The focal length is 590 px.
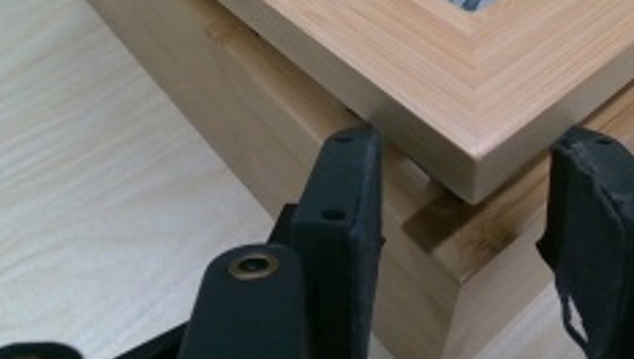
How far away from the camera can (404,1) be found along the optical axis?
0.10 m

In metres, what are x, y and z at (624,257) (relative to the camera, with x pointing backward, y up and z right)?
(-0.068, -0.010, 0.038)

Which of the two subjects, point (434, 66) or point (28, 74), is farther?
point (28, 74)

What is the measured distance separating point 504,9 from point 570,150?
26 millimetres

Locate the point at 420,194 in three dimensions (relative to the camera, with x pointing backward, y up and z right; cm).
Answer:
(-9.7, -0.2, 1.7)

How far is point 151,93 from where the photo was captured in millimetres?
241

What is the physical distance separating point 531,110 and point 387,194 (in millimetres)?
28

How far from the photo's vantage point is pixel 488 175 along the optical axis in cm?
8.5

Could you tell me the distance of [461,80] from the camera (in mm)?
85

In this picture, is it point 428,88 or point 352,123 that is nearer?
point 428,88

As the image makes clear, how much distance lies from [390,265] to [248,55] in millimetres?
54

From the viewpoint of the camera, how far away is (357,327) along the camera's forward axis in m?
0.08

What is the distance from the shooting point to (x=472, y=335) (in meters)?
0.14

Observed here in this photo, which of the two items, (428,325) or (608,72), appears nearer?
(608,72)

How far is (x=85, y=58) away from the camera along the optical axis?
256 mm

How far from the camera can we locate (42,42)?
0.864 ft

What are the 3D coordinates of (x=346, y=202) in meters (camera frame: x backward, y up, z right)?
(-0.076, -0.003, 0.004)

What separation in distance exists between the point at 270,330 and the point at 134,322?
13.7 centimetres

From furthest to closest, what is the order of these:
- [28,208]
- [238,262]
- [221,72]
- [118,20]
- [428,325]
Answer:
1. [118,20]
2. [28,208]
3. [221,72]
4. [428,325]
5. [238,262]

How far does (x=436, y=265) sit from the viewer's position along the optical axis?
96 mm

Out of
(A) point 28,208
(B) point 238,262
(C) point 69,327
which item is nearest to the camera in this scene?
(B) point 238,262

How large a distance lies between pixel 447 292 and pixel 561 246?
0.02m
